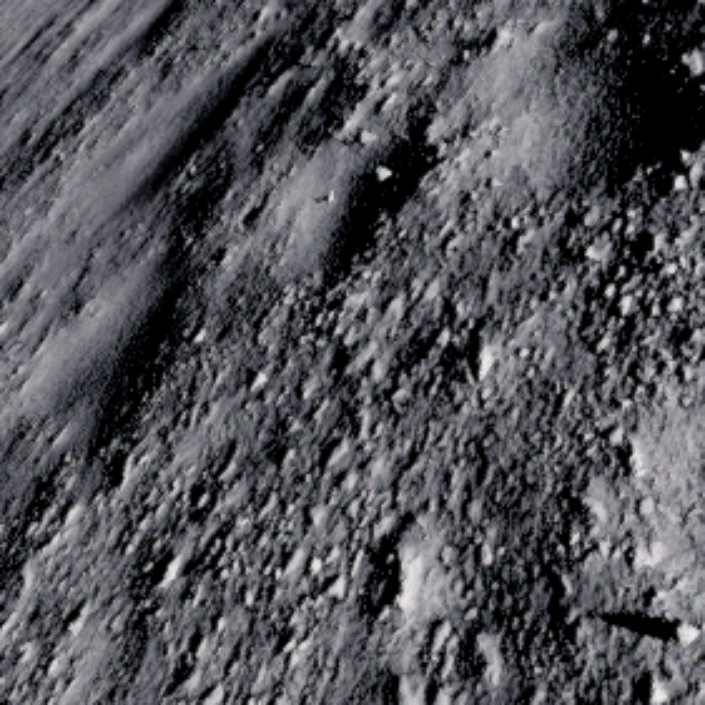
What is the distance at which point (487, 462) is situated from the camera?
1887 millimetres

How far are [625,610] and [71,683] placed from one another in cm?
164

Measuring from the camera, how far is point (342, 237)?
9.42ft

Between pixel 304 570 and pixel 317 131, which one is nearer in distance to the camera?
pixel 304 570

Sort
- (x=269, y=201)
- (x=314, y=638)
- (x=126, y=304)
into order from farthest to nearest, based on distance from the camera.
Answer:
(x=126, y=304), (x=269, y=201), (x=314, y=638)

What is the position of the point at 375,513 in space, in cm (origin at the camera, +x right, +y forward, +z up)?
(7, 204, -39)

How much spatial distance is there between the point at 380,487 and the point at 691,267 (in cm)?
94

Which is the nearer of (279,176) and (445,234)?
(445,234)

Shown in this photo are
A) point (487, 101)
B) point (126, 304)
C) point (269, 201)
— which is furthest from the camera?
point (126, 304)

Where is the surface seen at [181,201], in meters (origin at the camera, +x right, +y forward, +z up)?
(-0.80, 3.99, 0.74)

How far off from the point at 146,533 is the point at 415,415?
3.24 feet

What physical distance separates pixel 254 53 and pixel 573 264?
3.19 m

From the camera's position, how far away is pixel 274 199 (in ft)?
11.1

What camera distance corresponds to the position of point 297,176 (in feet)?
11.1

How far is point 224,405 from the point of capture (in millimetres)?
2743

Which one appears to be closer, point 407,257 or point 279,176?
point 407,257

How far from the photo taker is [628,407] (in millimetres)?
1704

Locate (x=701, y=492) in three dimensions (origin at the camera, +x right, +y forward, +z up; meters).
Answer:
(0.68, 1.49, -0.27)

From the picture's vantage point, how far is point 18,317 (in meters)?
4.43

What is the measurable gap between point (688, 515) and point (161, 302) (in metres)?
2.50

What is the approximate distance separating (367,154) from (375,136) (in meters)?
0.10

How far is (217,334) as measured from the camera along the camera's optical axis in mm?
3038

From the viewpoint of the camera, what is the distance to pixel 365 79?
3503 mm
